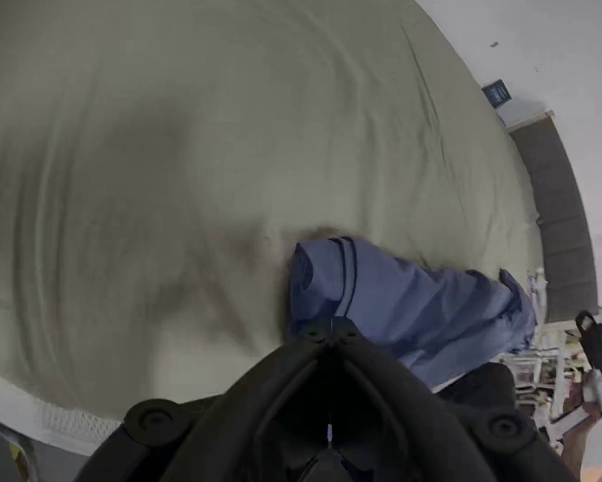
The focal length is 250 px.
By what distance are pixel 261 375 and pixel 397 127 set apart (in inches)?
12.41

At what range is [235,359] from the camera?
0.491 ft

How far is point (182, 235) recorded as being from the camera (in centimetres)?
14.4

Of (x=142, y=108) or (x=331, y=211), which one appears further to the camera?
(x=331, y=211)

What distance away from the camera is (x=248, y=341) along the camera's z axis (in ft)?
0.51

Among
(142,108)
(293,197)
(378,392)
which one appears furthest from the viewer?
(293,197)

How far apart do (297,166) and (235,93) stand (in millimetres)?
77

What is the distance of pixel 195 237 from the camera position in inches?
5.83

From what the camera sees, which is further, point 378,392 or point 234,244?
point 234,244

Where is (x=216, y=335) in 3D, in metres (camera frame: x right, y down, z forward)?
(-0.053, 0.058, 0.147)

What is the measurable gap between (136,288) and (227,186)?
86mm

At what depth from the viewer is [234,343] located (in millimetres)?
151

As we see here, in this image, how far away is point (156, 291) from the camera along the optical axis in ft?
0.43

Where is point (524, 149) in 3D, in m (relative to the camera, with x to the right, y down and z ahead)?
(1.238, -0.485, 0.976)

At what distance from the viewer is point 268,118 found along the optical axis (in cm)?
18.5

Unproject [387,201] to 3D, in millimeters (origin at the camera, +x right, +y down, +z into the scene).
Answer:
(89, -40, 250)

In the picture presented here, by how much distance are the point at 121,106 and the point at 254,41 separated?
134mm

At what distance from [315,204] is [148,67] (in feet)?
0.55

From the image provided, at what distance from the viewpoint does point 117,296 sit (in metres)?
0.12

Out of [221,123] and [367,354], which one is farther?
[221,123]

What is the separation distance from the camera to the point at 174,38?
5.66 inches

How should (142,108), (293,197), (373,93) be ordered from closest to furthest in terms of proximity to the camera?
1. (142,108)
2. (293,197)
3. (373,93)
